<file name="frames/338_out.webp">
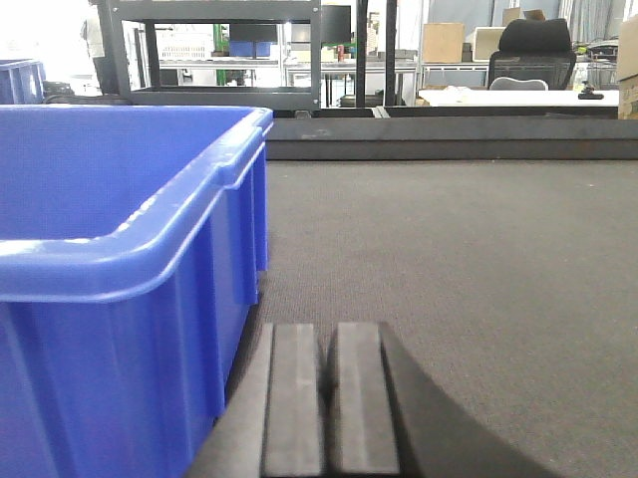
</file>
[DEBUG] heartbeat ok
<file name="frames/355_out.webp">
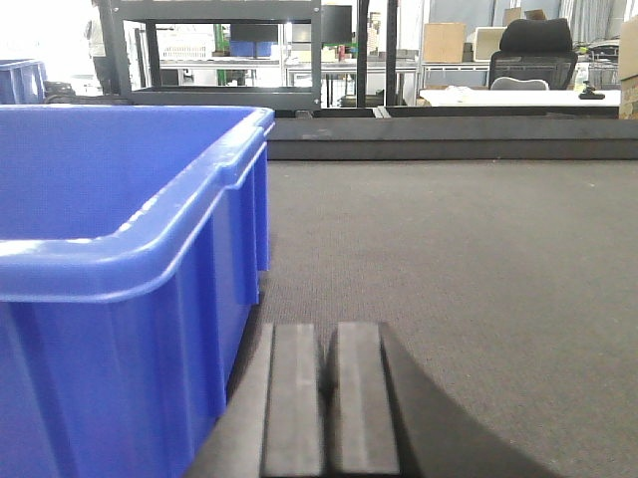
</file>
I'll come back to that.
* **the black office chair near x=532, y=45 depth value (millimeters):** 3004
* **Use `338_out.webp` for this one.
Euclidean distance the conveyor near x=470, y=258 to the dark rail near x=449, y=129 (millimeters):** 483
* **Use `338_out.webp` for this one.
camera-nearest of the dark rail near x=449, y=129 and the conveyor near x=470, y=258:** conveyor
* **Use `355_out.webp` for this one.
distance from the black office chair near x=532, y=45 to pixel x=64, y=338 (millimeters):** 3340
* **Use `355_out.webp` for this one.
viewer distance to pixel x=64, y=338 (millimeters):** 176
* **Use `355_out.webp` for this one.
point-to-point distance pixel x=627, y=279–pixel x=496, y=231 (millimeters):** 162
